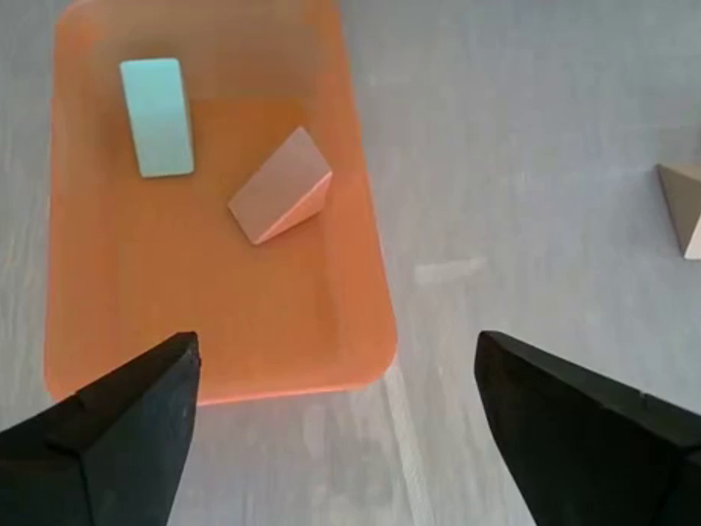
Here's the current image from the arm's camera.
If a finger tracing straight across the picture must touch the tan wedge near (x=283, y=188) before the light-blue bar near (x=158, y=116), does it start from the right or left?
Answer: right
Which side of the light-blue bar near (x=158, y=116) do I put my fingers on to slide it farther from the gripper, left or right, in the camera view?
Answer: right
